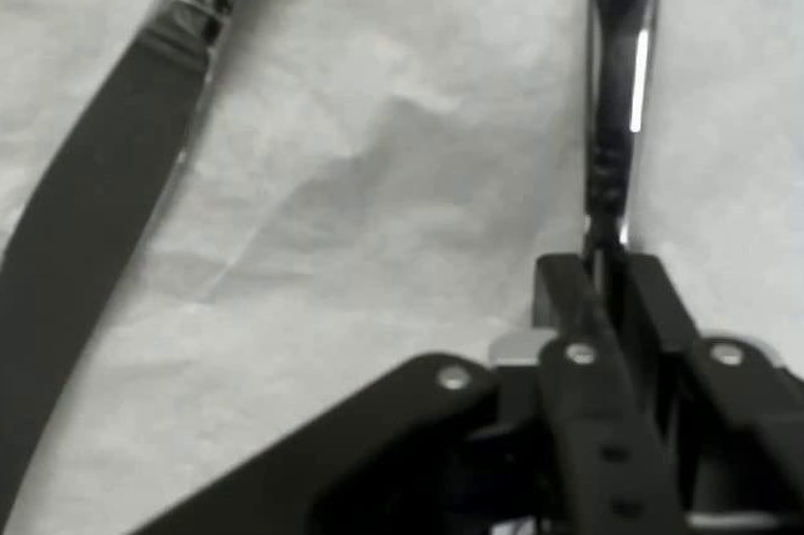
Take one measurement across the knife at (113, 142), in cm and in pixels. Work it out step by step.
Physical size ≈ 2.0 cm
Endpoints: (74, 123), (178, 175)
Apparent size = √((178 - 74)² + (175 - 123)²) = 116 px
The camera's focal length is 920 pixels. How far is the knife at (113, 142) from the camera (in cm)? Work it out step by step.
Distance = focal length × physical size / apparent size = 920 × 2.0 / 116 = 15.9 cm
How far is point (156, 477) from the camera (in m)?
0.19
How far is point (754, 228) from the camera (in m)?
0.17
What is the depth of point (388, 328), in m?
0.18
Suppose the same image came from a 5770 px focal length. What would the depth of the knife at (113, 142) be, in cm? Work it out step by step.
Distance = focal length × physical size / apparent size = 5770 × 2.0 / 116 = 99.5 cm
